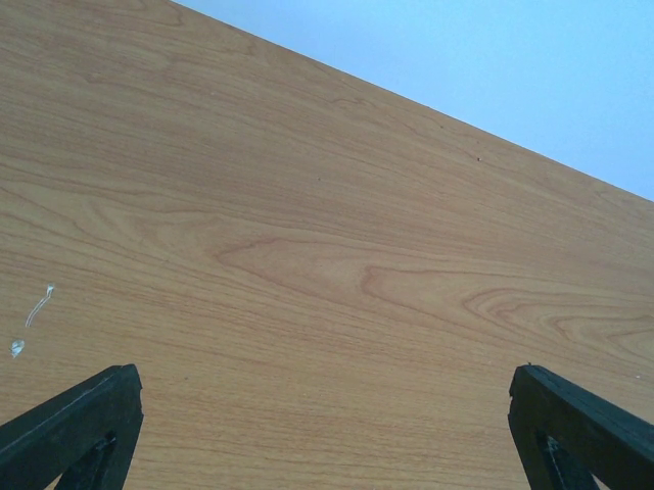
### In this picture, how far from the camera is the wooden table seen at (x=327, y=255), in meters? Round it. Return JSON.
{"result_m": 0.29}

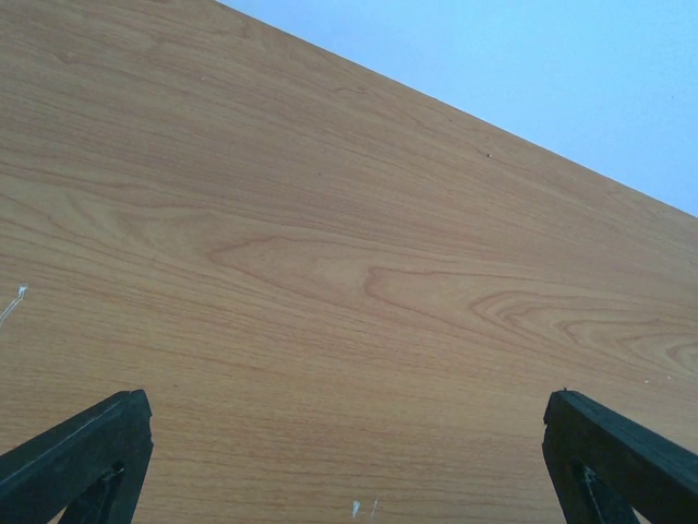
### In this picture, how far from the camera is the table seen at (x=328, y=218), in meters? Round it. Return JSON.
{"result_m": 0.31}

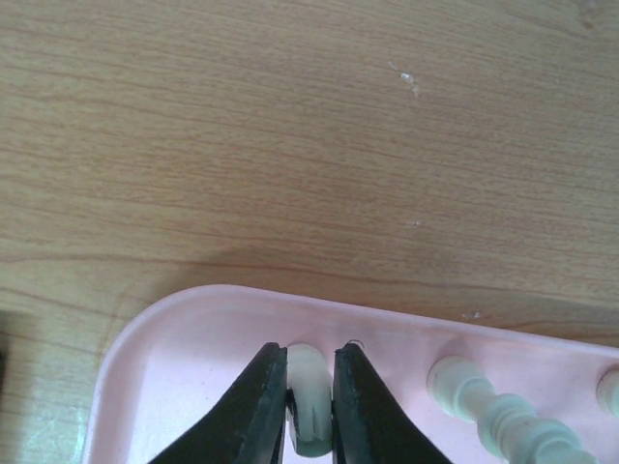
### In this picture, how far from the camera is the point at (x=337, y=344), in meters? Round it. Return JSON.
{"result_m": 0.12}

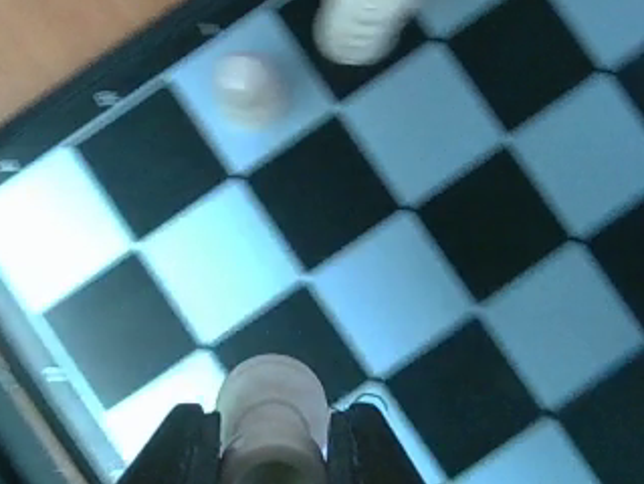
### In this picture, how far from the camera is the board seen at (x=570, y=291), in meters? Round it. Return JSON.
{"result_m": 0.21}

